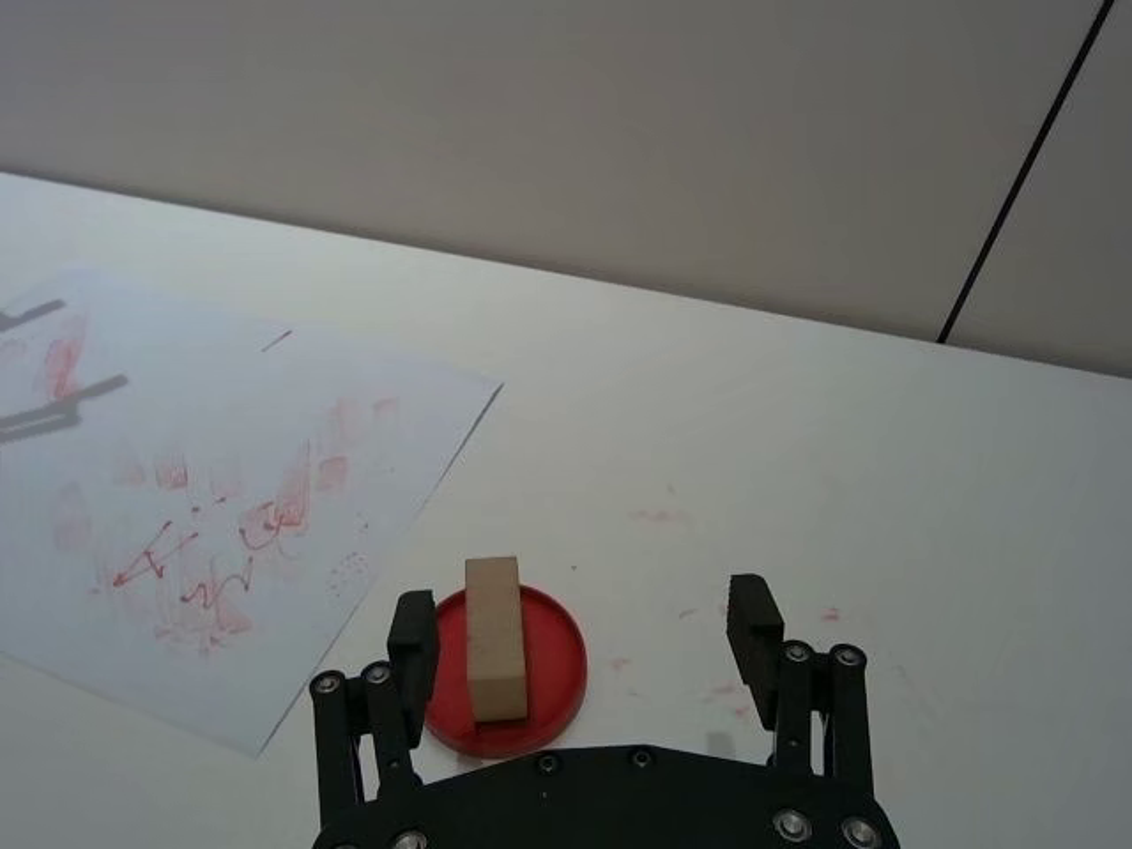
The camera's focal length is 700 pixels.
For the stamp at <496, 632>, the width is 0.7 inches.
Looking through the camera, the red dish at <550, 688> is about 10.6 inches away.
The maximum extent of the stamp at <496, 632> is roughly 2.3 inches.
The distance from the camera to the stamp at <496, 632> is 9.6 inches.
